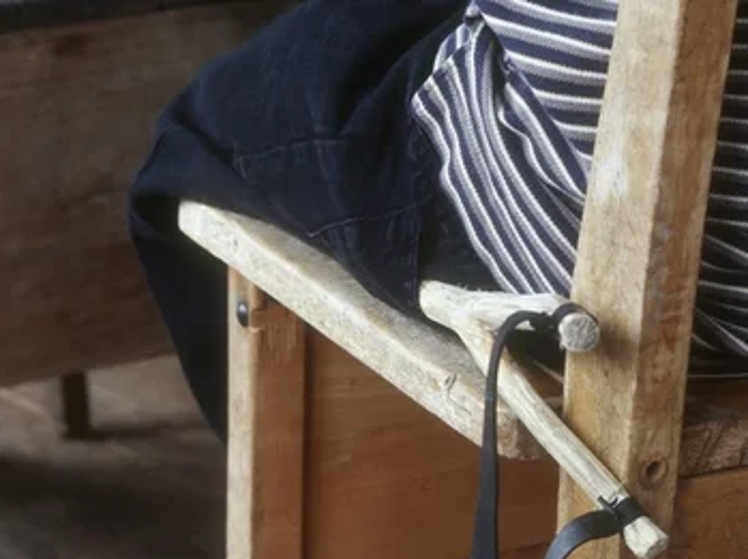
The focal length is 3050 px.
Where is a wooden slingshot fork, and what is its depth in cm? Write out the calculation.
Pixel: (526, 397)
Edge pixels: (438, 281), (659, 555)
Size in the image = sqrt((659 - 438)^2 + (555 - 281)^2) = 352 px
True size: about 15.8 cm
Distance from the camera = focal length * true size / size in the image = 3050 * 15.8 / 352 = 136.9 cm
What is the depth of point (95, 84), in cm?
209.9
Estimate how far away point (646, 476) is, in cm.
136.3
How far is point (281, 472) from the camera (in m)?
1.740
